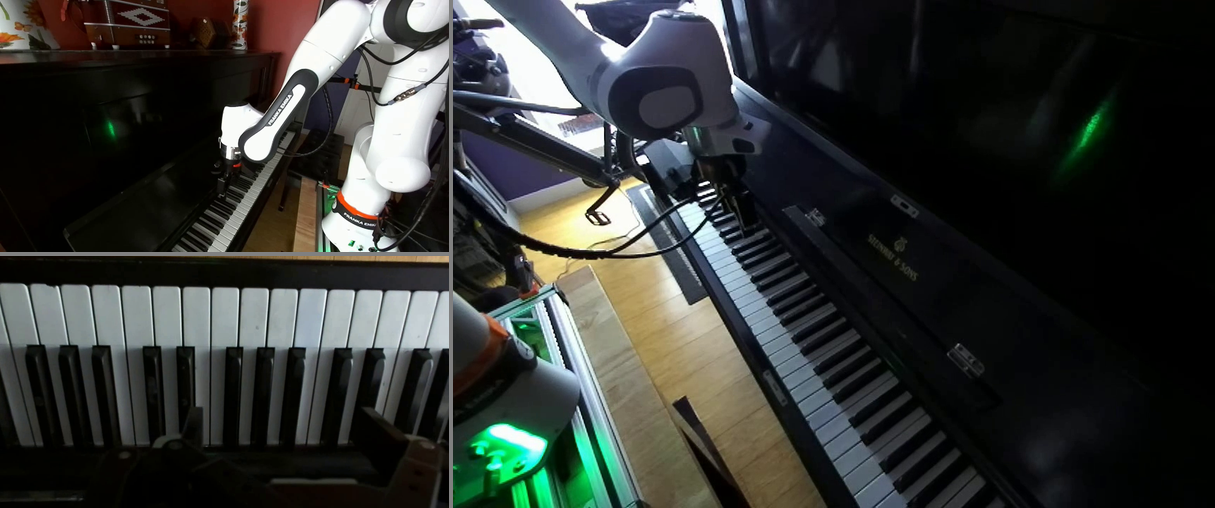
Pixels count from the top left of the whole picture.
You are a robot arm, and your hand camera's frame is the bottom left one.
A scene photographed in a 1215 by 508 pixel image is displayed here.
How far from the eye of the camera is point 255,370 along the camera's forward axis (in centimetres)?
24.9

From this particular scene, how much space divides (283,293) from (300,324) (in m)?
0.029

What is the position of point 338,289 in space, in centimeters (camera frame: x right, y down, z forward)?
(9.4, -7.6, 23.4)

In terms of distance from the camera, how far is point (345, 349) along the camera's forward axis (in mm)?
246

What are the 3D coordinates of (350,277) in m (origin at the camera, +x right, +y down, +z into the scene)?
(0.103, -0.086, 0.234)

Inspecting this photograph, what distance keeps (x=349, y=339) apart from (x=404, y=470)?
17.3cm

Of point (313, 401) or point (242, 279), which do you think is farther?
point (313, 401)

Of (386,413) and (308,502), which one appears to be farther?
(386,413)

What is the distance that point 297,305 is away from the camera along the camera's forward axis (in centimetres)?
23.4

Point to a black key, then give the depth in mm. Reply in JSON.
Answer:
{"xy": [233, 397], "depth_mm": 252}

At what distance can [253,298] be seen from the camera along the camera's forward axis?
0.230 meters

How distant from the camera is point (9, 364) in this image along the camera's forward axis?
0.789ft

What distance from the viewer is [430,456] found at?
0.107 meters

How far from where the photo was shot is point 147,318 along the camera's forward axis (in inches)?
9.16

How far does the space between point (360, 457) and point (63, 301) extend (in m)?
0.293

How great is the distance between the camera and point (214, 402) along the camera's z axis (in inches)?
10.20

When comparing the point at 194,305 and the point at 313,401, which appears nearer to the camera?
the point at 194,305

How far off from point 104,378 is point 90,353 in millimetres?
24
